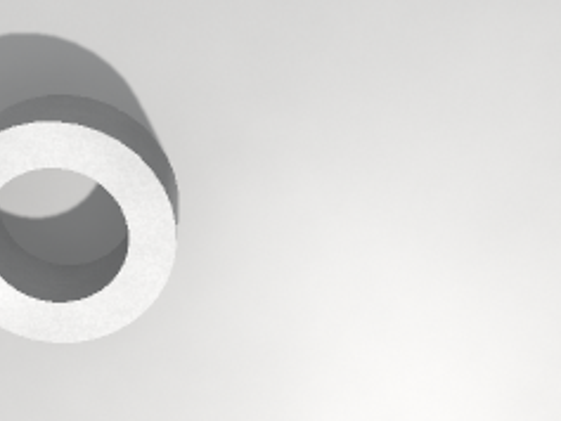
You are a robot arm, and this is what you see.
Would you say the surface at (491, 190) sits under 20 inches away from the camera? Answer in JSON. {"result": true}
How far back from the lens is the surface at (150, 152)? Use inches. Answer in JSON. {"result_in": 9.4}
How far do you reckon the surface at (171, 225) is from the surface at (150, 152)? Use inches. Answer in JSON. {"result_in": 0.7}
Determine whether the surface at (382, 365) is positioned at a distance of less than 14 inches from the camera. Answer in JSON. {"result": true}
Please compute the straight-line distance between the surface at (211, 301) and the surface at (382, 365). Use inches. Answer in JSON. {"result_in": 1.7}
Give the depth of the surface at (323, 157) relative to the camera. Use inches. Answer in JSON. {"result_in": 10.0}
What is the depth value of the surface at (211, 301)? Use inches. Answer in JSON. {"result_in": 10.5}
